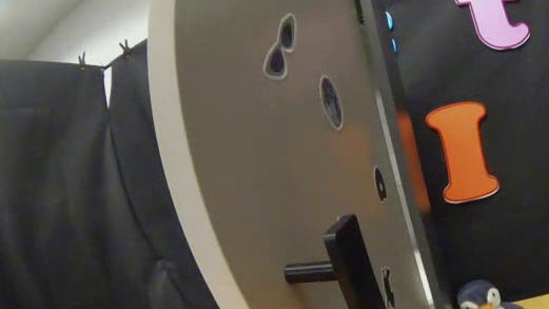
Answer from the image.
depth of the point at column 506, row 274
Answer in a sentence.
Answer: Relative to the camera, the point at column 506, row 274 sits at a depth of 71.5 cm.
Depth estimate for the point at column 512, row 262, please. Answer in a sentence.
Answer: The point at column 512, row 262 sits 70.2 cm from the camera.
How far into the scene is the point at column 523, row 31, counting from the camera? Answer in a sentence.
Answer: The depth of the point at column 523, row 31 is 64.5 cm.
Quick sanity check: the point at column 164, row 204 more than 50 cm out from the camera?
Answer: Yes
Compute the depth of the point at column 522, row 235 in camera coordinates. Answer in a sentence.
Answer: Along the camera's viewing axis, the point at column 522, row 235 is 68.3 cm out.
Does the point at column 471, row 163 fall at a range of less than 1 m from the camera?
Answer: Yes
